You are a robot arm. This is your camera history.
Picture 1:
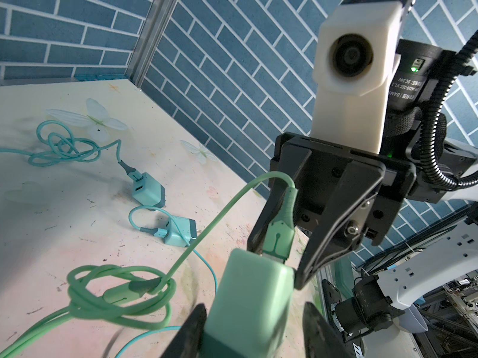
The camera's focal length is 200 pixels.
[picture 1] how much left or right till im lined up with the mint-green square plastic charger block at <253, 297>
Right: 0.001 m
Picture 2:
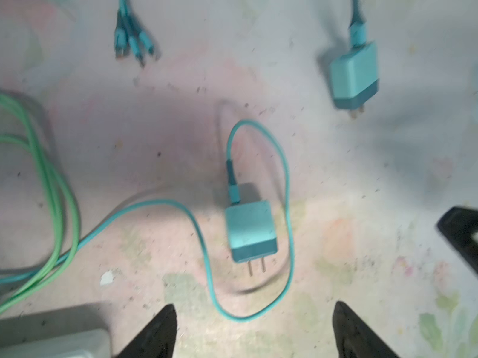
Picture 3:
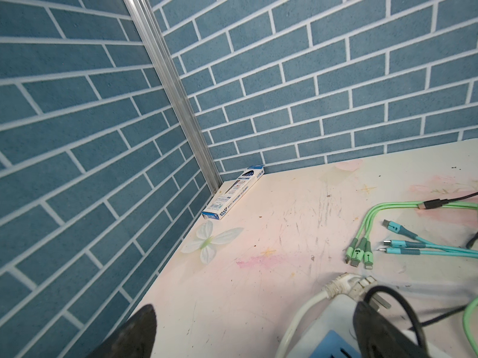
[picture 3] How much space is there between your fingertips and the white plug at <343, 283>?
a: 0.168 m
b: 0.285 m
a
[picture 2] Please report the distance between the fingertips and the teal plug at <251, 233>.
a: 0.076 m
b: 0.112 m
a
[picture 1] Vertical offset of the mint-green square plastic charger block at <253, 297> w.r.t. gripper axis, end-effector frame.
Up: 0.016 m
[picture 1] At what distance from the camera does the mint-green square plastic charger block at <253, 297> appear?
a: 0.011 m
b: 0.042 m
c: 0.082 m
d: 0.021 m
c
